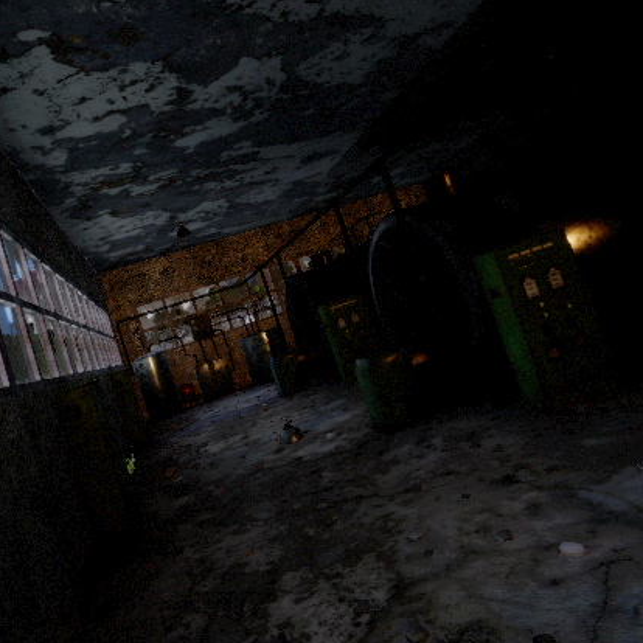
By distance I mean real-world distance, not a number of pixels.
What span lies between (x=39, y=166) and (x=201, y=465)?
7.09m

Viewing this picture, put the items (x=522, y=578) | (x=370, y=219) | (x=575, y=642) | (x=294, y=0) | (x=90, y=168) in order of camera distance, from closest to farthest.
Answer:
(x=575, y=642) → (x=522, y=578) → (x=294, y=0) → (x=90, y=168) → (x=370, y=219)

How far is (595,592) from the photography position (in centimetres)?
384

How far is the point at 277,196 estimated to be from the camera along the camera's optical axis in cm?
1857

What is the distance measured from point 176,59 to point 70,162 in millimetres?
3714

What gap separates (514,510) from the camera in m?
5.24

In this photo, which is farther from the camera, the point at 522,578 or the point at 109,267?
the point at 109,267

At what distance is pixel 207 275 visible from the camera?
2271 centimetres

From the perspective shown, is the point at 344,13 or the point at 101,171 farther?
the point at 101,171

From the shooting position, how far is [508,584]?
13.7ft

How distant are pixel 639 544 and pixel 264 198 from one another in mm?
15945

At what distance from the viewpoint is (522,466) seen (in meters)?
6.15

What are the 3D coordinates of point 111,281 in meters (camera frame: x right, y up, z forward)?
(-9.47, 1.79, 21.34)

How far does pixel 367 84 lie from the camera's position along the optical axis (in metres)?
11.1

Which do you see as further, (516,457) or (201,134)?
(201,134)

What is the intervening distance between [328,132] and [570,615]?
40.0ft

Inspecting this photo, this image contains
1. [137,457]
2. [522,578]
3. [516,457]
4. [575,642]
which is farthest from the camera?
[137,457]

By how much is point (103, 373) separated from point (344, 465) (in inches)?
310

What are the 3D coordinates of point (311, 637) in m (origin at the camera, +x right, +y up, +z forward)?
(-0.11, -2.51, 4.20)

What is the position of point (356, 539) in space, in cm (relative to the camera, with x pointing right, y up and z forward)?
(34, -231, 557)

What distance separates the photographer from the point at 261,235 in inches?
931

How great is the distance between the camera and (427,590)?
4373mm

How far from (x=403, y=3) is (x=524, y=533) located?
26.5 ft
